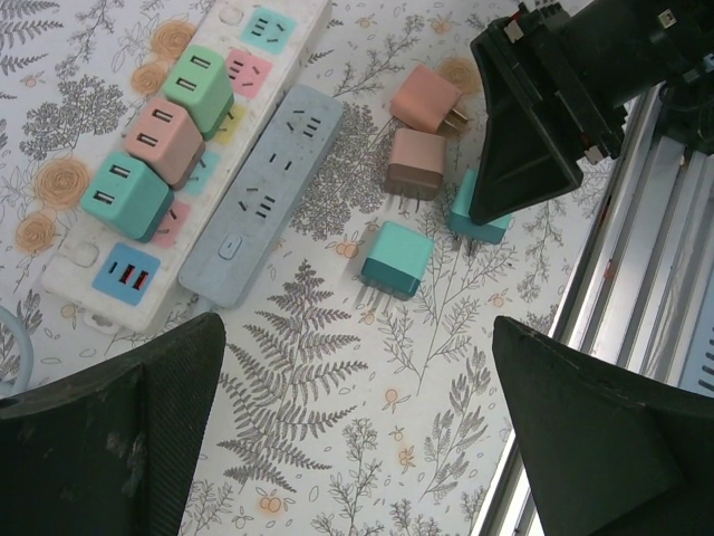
(1) Setting something down next to the long white power strip located at (251, 28) but not between the teal charger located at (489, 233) and the long white power strip located at (251, 28), which side of the long white power strip located at (251, 28) should it go, right or left?
Solution: left
(2) Measuring the teal charger's sideways offset from the gripper along the camera's left-to-right axis, is it positive or negative?
Solution: positive
(3) Turn this picture upside down. Is the pale grey-blue power strip located at (253, 212) then on the left or right of the teal cube plug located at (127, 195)?
Solution: left
(4) To crop this photo so the long white power strip located at (251, 28) is cut out but the teal cube plug stays in, which side should be trimmed: left or right?
Solution: right
(5) Suppose the picture were reflected as in a mirror. Where would the pale grey-blue power strip located at (253, 212) sit relative to the gripper, left or right?
Solution: right
